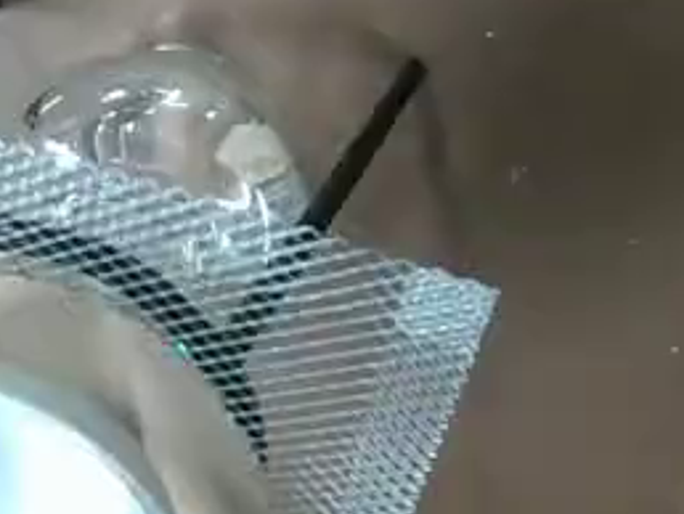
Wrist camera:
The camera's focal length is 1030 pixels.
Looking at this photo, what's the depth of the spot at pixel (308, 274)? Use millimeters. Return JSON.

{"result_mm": 143}

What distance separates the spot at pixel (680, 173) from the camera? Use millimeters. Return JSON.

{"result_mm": 267}

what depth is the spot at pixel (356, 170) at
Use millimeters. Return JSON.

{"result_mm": 215}

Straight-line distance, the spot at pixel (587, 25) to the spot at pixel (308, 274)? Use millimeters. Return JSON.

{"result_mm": 137}

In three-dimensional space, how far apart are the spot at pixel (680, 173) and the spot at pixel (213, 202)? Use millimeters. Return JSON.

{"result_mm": 162}

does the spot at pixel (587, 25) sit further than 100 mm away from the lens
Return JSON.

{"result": true}

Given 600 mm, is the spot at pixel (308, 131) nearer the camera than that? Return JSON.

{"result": true}

